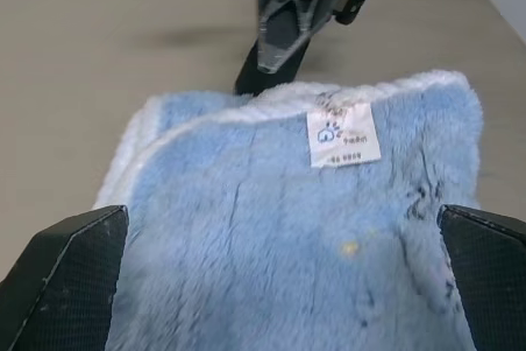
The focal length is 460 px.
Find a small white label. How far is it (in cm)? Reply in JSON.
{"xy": [343, 134], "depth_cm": 15.0}
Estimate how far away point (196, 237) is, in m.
0.122
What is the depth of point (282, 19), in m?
0.172
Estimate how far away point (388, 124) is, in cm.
15.3
